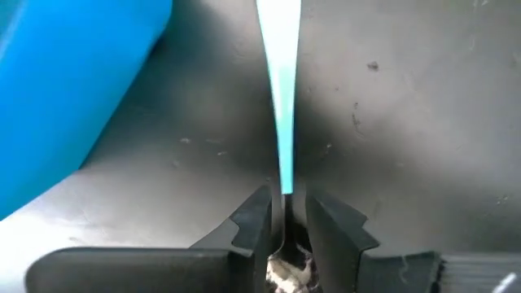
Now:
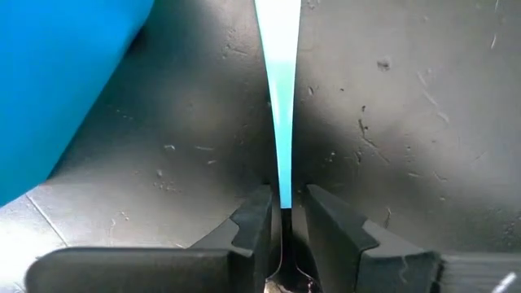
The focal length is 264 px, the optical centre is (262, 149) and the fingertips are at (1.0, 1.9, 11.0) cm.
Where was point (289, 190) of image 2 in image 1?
[290, 178]
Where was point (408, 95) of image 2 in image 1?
[396, 93]
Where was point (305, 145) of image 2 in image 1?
[304, 138]
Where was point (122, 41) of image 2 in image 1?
[144, 48]
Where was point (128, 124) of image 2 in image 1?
[148, 120]
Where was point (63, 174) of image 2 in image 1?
[92, 164]
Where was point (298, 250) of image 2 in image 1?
[298, 232]
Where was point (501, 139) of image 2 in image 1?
[480, 131]
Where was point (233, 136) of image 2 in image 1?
[240, 130]
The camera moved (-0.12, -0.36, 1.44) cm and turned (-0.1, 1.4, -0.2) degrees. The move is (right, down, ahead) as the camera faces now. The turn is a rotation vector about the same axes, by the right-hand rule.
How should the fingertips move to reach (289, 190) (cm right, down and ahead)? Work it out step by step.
In image 1: (290, 178)
Lens distortion: small
Corrected for the turn = (290, 178) rotated by (0.1, -1.4, 0.2) degrees = (283, 178)
Shift in y = 178 − 190 = -12 px
Pixels from centre = 178 − 149 = 29 px
Depth = (focal length × move down − pixels from centre × move ahead) ÷ shift = (264 × (-0.36) − 29 × 1.44) ÷ (-12) = (-95.04 − 41.76) ÷ (-12) = -136.8 ÷ (-12) = 11.4 cm
Right of the camera = (x − centre x) × depth ÷ focal length = (289 − 262) × 11.4 ÷ 264 = 1.2 cm
Down from the camera = (y − centre y) × depth ÷ focal length = (190 − 149) × 11.4 ÷ 264 = 1.8 cm
From the fingertips = (right, down, depth) − fingertips = (1.2, 1.8, 11.4) − (1.0, 1.9, 11.0) = (0.2, -0.1, 0.4) cm
Between the fingers? yes
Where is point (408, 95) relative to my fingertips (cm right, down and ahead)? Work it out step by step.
In image 1: (396, 93)
Lens distortion: small
Corrected for the turn = (396, 93) rotated by (0.1, -1.4, 0.2) degrees = (388, 94)
Shift in x = 388 − 408 = -20 px
Pixels from centre = 388 − 262 = 126 px
Depth = (focal length × move right − pixels from centre × move ahead) ÷ shift = (264 × (-0.12) − 126 × 1.44) ÷ (-20) = (-31.68 − 181.44) ÷ (-20) = -213.12 ÷ (-20) = 10.7 cm
Right of the camera = (x − centre x) × depth ÷ focal length = (408 − 262) × 10.7 ÷ 264 = 5.9 cm
Down from the camera = (y − centre y) × depth ÷ focal length = (95 − 149) × 10.7 ÷ 264 = -2.2 cm
From the fingertips = (right, down, depth) − fingertips = (5.9, -2.2, 10.7) − (1.0, 1.9, 11.0) = (4.9, -4.1, -0.3) cm
Between the fingers? no
